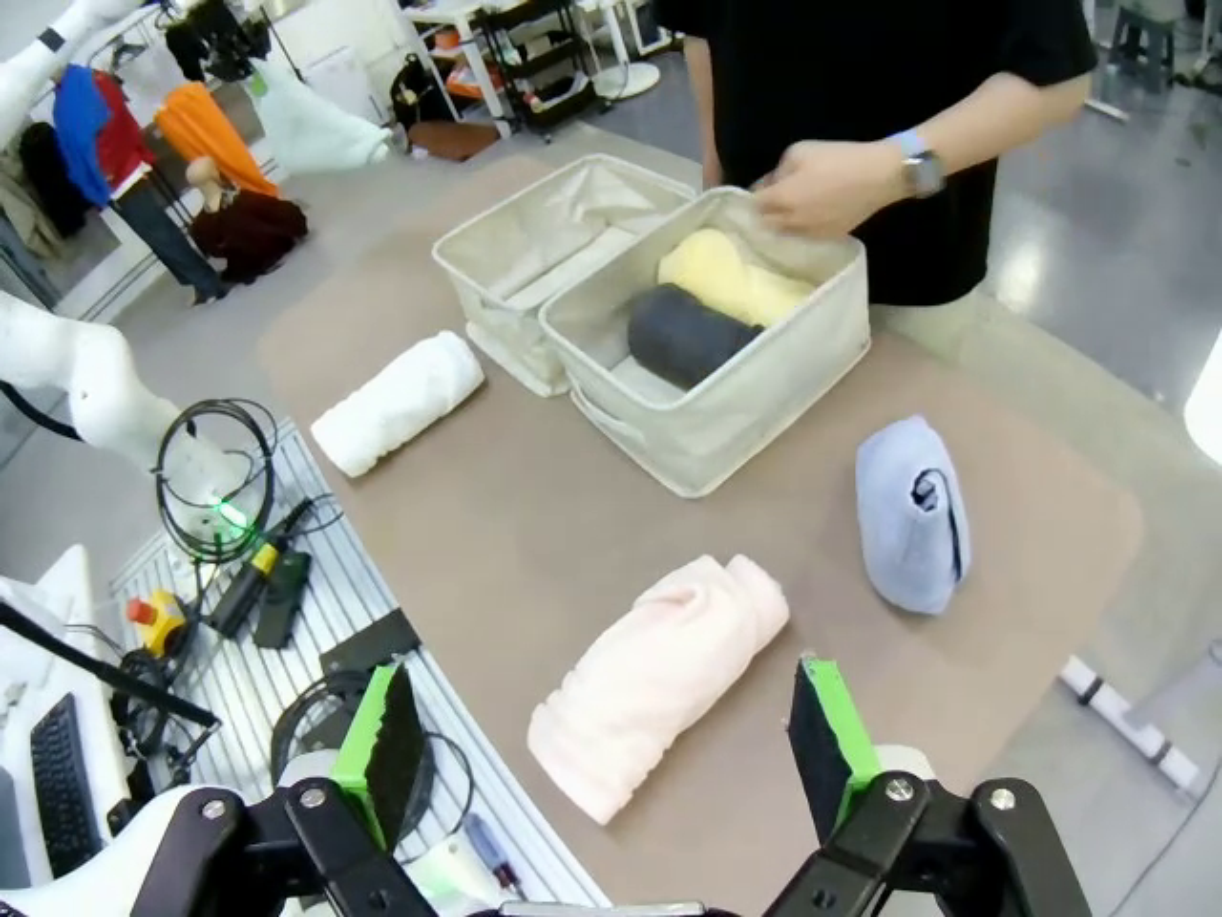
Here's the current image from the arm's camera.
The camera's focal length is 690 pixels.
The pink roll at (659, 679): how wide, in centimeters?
~10.0 cm
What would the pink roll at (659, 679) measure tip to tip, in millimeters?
~234 mm
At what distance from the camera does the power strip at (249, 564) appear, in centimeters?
~94.0 cm
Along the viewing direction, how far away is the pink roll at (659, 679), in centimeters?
~50.1 cm
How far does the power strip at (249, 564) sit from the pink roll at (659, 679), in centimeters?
~72.8 cm
